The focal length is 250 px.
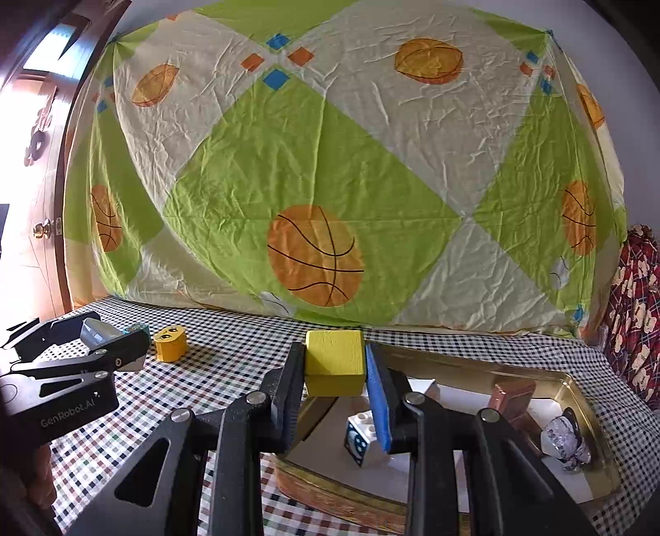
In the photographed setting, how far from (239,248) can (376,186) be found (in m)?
0.241

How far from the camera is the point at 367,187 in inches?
14.27

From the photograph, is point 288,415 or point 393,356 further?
point 393,356

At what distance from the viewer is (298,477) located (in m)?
0.125

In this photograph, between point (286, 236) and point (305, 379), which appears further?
point (286, 236)

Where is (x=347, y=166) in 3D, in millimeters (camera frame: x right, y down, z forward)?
(22, -178, 356)

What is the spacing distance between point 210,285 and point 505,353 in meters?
0.555

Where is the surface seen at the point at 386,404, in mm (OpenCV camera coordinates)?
(18, 39, 75)

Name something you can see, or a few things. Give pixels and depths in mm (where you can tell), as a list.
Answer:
- copper-coloured box (514, 402): 152 mm
- yellow block (335, 363): 113 mm
- gold tin (565, 387)

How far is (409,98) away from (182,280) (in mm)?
536

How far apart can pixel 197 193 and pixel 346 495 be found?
459 millimetres

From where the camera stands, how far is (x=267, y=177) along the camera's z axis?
1.202ft

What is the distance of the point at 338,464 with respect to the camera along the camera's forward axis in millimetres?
171

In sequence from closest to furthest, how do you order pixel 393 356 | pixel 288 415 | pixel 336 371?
pixel 288 415, pixel 336 371, pixel 393 356

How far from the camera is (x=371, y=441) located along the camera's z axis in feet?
0.516

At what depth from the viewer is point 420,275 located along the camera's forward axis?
389 millimetres

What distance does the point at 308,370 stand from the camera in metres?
0.110

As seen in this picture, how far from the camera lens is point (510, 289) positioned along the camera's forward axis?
1.245 feet
